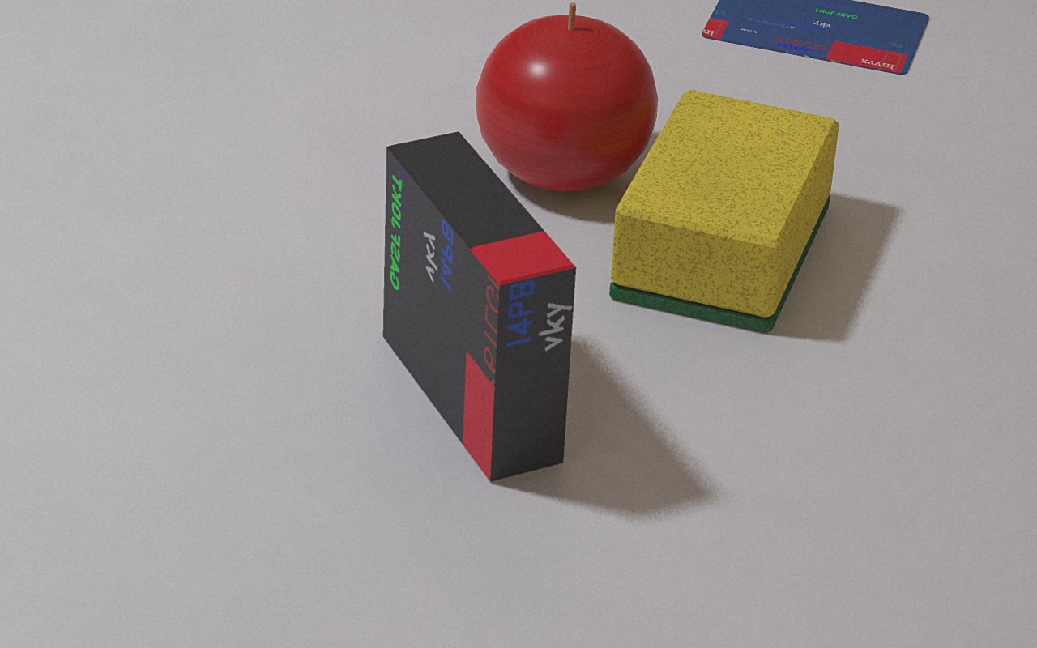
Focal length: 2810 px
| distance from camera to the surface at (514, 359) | 0.881 metres |
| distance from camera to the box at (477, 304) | 0.882 metres |
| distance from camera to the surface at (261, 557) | 0.870 metres |
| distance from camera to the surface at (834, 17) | 1.173 metres |
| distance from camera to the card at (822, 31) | 1.162 metres |
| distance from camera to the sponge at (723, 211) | 0.975 metres |
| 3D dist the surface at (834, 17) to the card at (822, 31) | 0.014 metres |
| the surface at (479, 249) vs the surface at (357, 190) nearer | the surface at (479, 249) |
